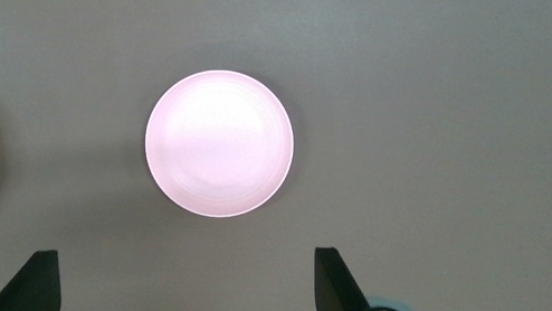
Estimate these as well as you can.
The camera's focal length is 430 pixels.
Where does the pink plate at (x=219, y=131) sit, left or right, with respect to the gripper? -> Right.
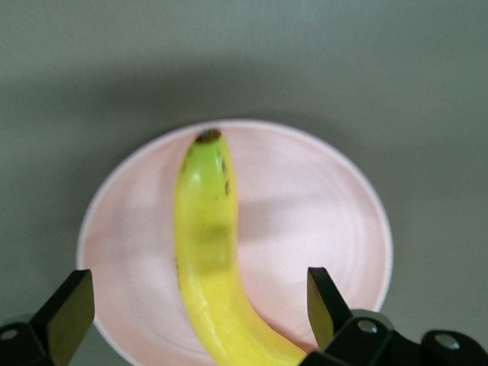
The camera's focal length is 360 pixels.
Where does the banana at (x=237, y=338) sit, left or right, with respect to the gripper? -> Right.
